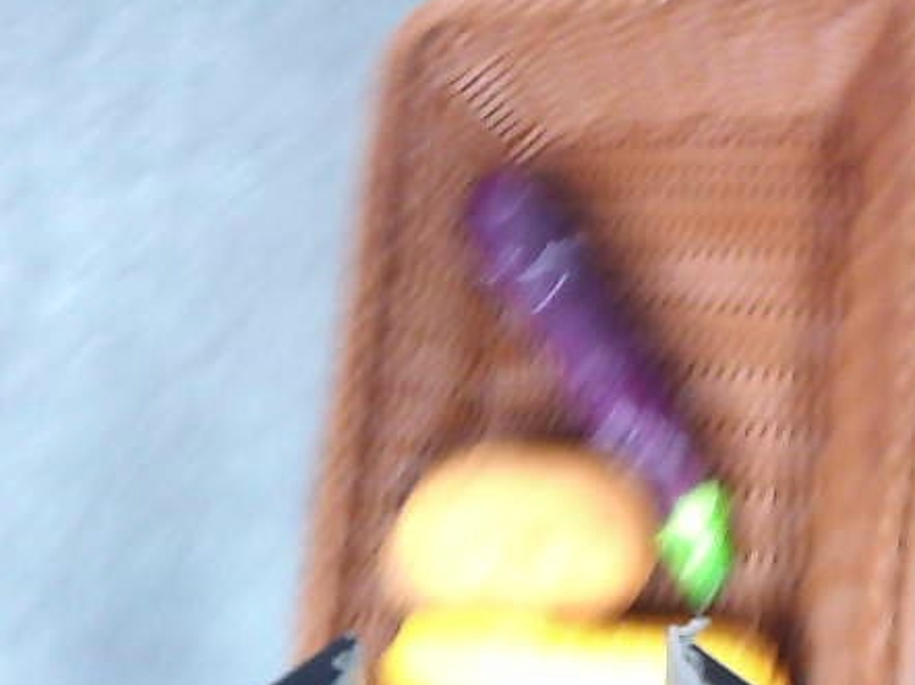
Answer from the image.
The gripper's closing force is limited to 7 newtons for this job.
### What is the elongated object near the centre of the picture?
An eggplant.

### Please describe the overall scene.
A brown, woven-looking basket rests on a pale blue surface and holds several items of produce or replicas of it. The tips of a gripper are visible at the lower edge, and the view is blurred.

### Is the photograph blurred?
Yes, the photograph is noticeably blurred.

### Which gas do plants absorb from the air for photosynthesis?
Plants absorb carbon dioxide for photosynthesis.

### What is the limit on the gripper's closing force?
7 newtons.

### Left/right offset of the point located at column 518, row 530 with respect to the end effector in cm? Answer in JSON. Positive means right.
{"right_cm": -0.3}

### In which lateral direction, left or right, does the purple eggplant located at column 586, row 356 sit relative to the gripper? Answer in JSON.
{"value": "right"}

